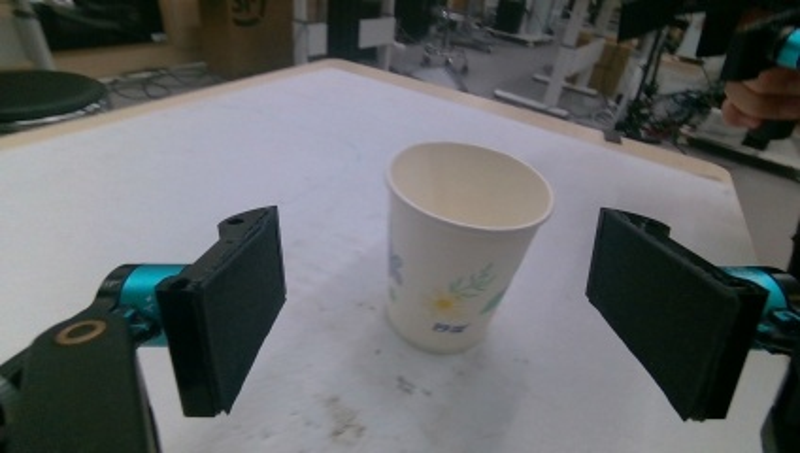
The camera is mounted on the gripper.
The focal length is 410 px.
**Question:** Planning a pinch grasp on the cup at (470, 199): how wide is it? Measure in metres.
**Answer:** approx. 0.06 m

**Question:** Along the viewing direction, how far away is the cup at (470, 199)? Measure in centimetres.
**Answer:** approx. 20 cm

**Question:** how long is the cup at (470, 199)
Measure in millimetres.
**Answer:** approx. 97 mm

